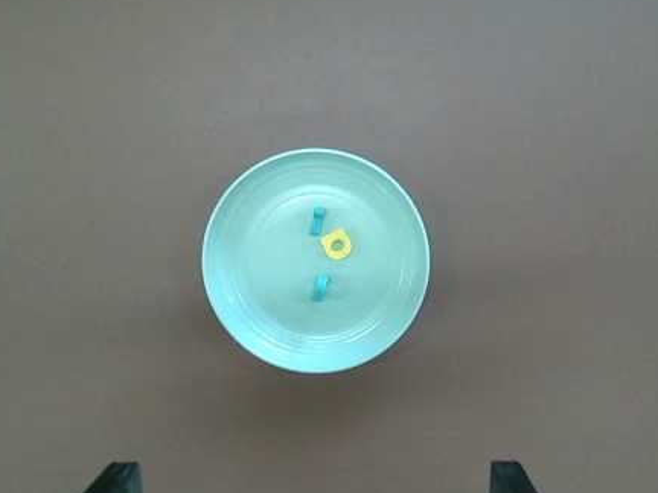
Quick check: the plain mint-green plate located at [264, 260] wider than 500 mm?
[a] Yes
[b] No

b

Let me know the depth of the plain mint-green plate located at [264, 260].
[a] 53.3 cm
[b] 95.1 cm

a

